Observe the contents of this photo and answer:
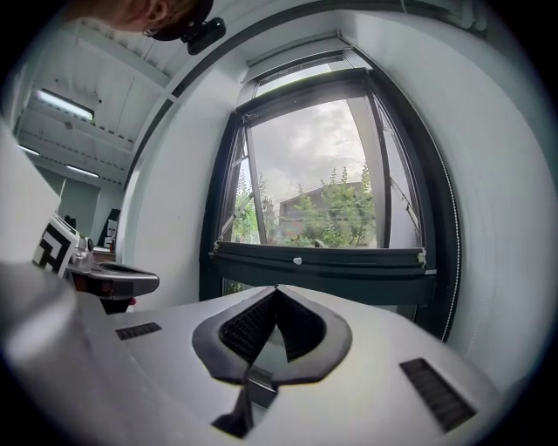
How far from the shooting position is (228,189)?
57.2 cm

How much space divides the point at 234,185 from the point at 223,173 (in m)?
0.100

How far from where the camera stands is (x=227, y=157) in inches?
21.76

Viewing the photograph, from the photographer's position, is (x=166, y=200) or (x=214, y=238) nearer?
(x=166, y=200)

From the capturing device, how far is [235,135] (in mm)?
600

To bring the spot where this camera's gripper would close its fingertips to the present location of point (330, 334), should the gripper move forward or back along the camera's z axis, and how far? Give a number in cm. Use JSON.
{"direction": "back", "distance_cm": 5.9}

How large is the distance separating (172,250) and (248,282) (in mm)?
277

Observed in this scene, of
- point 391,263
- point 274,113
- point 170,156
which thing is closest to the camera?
point 391,263

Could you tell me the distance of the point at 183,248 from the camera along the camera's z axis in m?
0.408

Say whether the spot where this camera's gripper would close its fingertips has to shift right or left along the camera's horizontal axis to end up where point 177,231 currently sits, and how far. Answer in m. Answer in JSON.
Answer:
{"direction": "left", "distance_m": 0.336}

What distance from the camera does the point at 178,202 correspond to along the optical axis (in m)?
0.396

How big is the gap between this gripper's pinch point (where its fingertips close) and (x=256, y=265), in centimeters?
30.3

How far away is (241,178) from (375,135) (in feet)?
2.227

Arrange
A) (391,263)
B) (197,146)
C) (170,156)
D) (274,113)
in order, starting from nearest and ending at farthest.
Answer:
1. (391,263)
2. (170,156)
3. (197,146)
4. (274,113)

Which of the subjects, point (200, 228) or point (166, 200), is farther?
point (200, 228)

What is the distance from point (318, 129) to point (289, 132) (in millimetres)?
155

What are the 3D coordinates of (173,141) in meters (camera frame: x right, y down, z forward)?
(-0.368, -0.281, 0.354)

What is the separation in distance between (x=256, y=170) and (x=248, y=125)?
0.291m

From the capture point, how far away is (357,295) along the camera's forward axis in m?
0.261

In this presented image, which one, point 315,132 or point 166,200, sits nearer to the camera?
point 166,200

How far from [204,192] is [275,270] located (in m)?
0.413

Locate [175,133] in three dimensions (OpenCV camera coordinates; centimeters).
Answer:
(-36.8, -31.7, 35.7)

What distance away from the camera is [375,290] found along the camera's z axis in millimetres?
243

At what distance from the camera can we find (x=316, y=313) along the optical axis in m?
0.066

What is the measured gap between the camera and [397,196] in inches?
15.73

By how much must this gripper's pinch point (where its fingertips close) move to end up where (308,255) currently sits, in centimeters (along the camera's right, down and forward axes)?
(8.6, 3.6, 22.1)

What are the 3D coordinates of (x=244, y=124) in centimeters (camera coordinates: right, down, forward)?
(-19.1, -56.8, 66.2)
